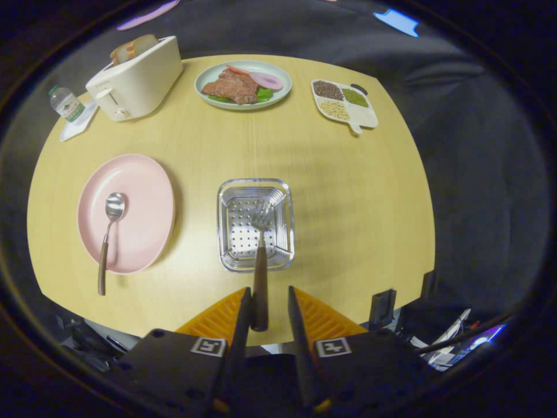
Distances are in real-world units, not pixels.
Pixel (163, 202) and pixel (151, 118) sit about 22 centimeters from each other.
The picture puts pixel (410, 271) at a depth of 34 centimeters.
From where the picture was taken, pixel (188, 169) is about 29 centimeters away.
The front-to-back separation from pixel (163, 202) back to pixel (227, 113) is 6 centimeters.
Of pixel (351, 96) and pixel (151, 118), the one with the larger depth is pixel (351, 96).
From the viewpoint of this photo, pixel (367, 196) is 35 centimeters away.
